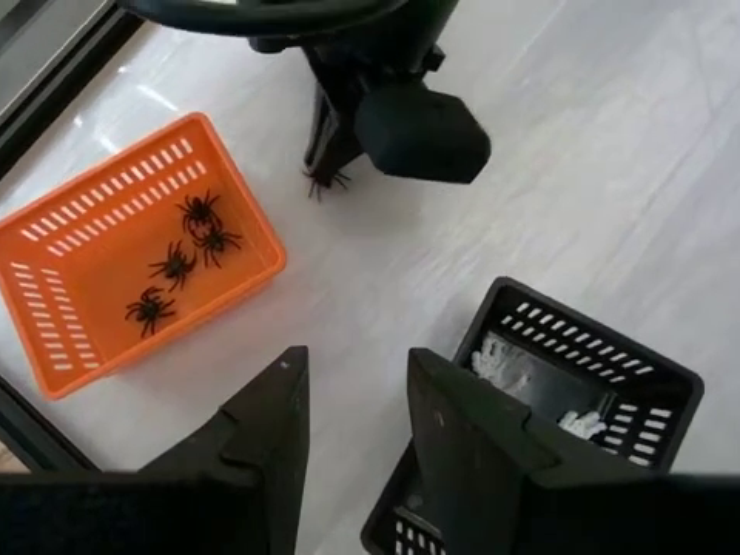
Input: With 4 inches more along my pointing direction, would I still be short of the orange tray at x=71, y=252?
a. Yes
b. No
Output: a.
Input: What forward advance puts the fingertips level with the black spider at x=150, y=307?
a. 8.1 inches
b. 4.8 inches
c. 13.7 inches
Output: a.
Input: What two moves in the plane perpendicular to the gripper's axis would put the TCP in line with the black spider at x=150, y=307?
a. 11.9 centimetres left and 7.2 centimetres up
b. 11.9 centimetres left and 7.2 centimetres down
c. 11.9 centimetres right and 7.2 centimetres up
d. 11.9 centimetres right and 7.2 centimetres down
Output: b.
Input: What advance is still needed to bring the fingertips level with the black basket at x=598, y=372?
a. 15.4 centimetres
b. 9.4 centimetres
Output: a.
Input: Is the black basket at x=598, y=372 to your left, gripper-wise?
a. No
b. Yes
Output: a.
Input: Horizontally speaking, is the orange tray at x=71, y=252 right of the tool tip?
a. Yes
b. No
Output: b.
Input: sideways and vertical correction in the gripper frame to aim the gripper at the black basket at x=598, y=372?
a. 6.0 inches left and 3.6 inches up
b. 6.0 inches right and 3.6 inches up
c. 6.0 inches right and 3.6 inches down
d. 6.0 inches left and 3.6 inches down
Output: c.
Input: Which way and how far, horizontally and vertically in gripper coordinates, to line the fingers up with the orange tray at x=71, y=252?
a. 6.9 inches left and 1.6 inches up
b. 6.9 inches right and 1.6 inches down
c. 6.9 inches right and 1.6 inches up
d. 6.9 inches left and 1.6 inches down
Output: d.
